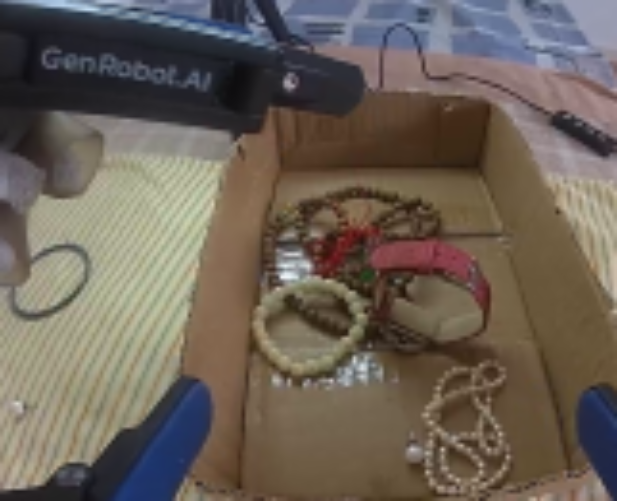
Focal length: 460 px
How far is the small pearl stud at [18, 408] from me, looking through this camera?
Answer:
It's about 0.223 meters away.
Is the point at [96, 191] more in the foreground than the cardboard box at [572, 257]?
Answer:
nope
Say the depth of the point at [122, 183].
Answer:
Maybe 0.364 meters.
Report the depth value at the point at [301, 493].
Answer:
Roughly 0.185 meters from the viewpoint.
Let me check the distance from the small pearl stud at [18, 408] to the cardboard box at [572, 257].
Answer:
approx 0.320 meters
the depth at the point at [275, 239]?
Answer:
Around 0.292 meters.
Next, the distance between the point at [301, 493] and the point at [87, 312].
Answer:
My estimate is 0.179 meters.
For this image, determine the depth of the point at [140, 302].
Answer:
0.276 meters.
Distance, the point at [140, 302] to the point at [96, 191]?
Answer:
About 0.140 meters, straight-line.
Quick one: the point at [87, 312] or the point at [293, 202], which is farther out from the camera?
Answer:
The point at [293, 202] is the farther one.
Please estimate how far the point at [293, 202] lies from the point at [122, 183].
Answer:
My estimate is 0.157 meters.
